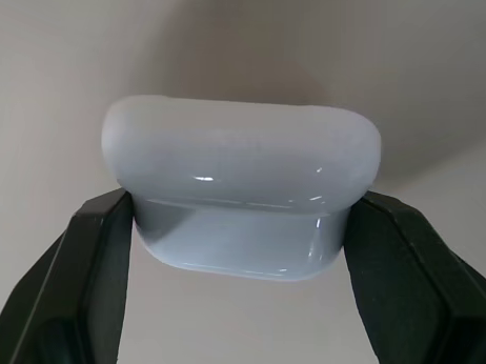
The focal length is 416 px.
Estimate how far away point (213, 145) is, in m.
0.080
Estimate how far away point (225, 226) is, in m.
0.092
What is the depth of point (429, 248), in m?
0.069
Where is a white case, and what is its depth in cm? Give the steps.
Position in the image: (240, 186)
Opposite edges: (118, 182), (361, 197)
Apparent span = sqrt((361 - 118)^2 + (197 - 182)^2) = 243 px
Actual span ≈ 4.9 cm
Distance = focal length * actual span / apparent span = 416 * 4.9 / 243 = 8.4 cm
